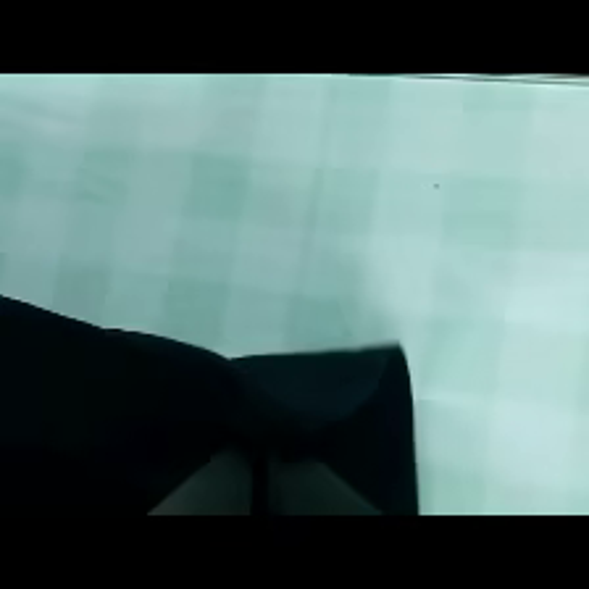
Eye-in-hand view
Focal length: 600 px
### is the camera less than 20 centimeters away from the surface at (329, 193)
No.

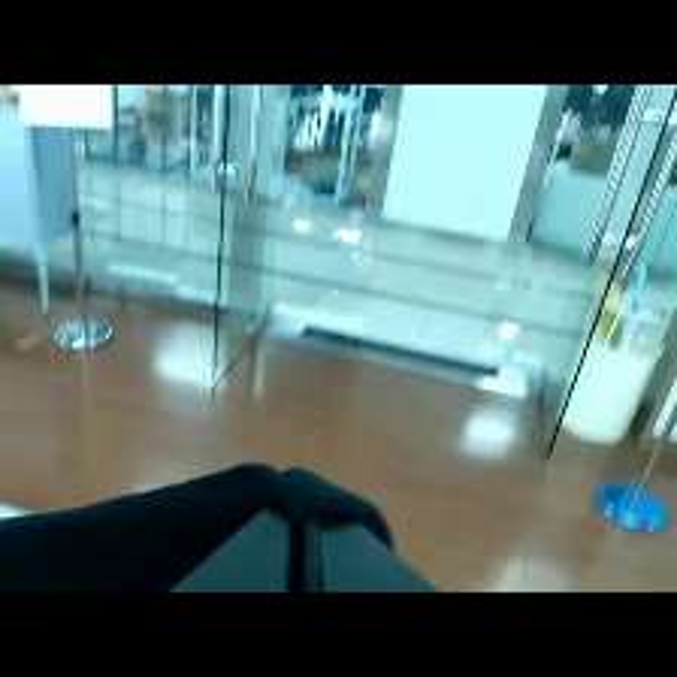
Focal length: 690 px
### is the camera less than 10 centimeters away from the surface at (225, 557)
No.

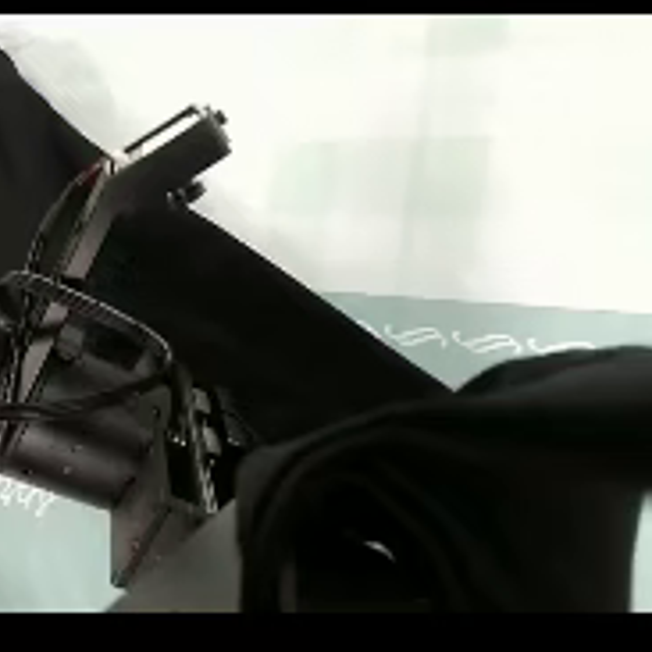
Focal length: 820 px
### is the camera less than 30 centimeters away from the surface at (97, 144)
No.

